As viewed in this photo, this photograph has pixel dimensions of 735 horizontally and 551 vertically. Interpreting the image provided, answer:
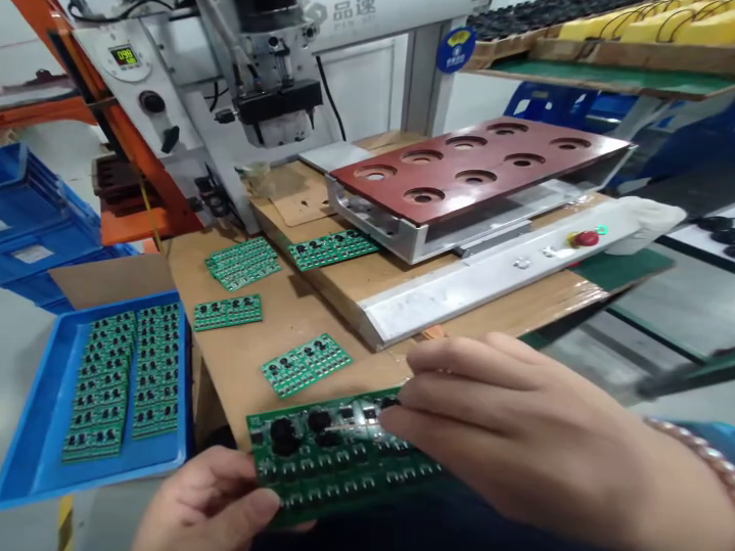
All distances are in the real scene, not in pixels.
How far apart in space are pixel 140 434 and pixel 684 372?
1.571 meters

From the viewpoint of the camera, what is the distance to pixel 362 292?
1.446 ft

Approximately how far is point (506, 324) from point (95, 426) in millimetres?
905

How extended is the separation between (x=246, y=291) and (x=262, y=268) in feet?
0.241

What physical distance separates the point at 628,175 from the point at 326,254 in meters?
2.138

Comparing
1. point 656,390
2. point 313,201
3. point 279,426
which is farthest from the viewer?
point 656,390

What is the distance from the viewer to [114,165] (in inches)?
34.30

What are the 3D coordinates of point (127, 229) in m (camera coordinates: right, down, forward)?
(-0.738, -0.189, 0.861)

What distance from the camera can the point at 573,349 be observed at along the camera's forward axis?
4.096ft

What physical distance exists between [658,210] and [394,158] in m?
0.440

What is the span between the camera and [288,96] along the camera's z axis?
393 mm

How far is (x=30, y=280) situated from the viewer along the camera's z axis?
33.76 inches

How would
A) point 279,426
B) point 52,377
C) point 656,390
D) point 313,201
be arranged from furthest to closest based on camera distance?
point 656,390 > point 52,377 > point 313,201 > point 279,426

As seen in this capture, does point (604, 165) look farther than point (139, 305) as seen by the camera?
No

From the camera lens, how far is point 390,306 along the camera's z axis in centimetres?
42.6

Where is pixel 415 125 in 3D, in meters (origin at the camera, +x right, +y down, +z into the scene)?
(0.106, -0.470, 0.801)

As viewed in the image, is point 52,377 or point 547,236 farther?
point 52,377

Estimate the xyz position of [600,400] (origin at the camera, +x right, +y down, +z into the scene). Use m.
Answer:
(0.087, 0.063, 0.143)

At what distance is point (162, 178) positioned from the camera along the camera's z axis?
0.739 meters

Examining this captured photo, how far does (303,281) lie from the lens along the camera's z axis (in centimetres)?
62.4

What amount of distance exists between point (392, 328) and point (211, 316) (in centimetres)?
34.0

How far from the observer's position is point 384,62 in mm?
747

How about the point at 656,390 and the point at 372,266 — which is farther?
the point at 656,390
